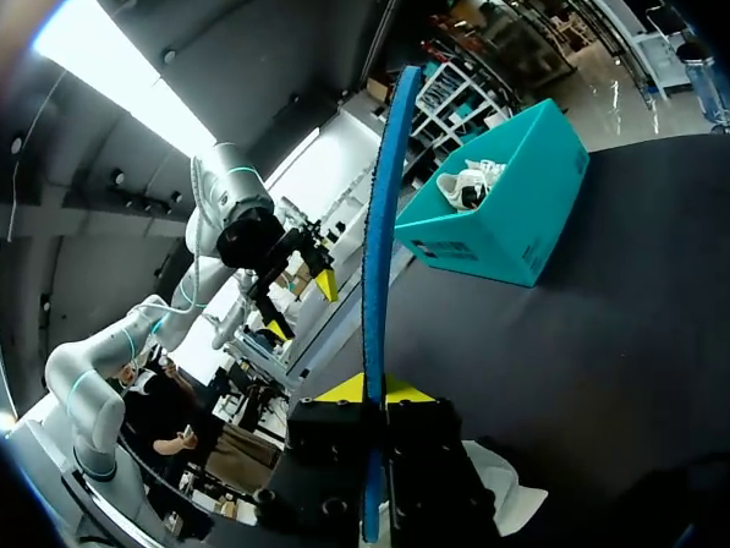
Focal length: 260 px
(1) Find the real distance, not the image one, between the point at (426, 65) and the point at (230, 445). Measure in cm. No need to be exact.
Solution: approx. 411 cm
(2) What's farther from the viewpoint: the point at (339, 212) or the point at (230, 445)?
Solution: the point at (339, 212)
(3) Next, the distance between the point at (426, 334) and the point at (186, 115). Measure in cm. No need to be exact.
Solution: approx. 218 cm
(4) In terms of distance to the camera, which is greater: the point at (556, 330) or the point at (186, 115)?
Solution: the point at (186, 115)
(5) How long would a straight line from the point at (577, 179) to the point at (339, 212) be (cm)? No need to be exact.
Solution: approx. 403 cm
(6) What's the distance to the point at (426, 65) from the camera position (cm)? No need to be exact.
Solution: approx. 240 cm
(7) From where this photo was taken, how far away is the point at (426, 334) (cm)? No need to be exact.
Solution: approx. 45 cm
